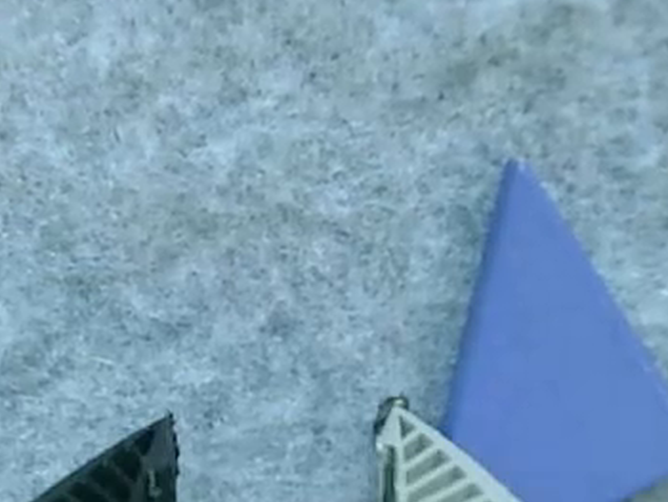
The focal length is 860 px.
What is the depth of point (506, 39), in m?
0.12
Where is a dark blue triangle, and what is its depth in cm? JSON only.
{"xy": [563, 405], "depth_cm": 11.6}
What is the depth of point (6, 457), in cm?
14.1
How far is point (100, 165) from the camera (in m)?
0.13
